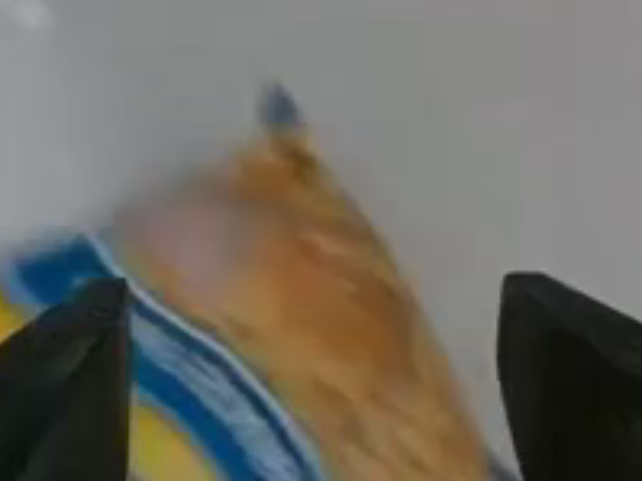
distance from camera to pixel column 4, row 85: 246 millimetres
lens-to-pixel column 382, row 1 distance: 279 millimetres
spatial distance pixel column 191, row 466 to pixel column 124, row 1: 124 millimetres
more remote of pixel column 191, row 466 and pixel column 124, row 1: pixel column 124, row 1
depth at pixel column 1, row 114: 244 millimetres
farther from camera (pixel column 579, row 101 vs pixel column 479, row 476): pixel column 579, row 101
distance pixel column 479, row 476 to pixel column 1, row 114: 135 millimetres
